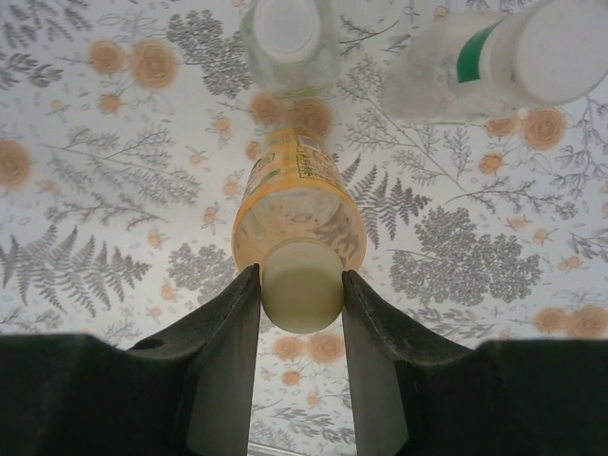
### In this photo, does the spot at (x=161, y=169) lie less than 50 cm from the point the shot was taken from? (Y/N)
Y

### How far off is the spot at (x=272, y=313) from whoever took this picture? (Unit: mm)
About 143 mm.

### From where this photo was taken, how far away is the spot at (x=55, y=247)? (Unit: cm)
Roughly 37.7 cm.

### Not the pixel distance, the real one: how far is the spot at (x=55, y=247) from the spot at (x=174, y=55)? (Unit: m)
Close to 0.227 m.

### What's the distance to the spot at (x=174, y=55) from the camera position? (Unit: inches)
12.9 in, roughly.

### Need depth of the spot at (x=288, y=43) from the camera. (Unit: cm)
Depth: 18.3 cm.

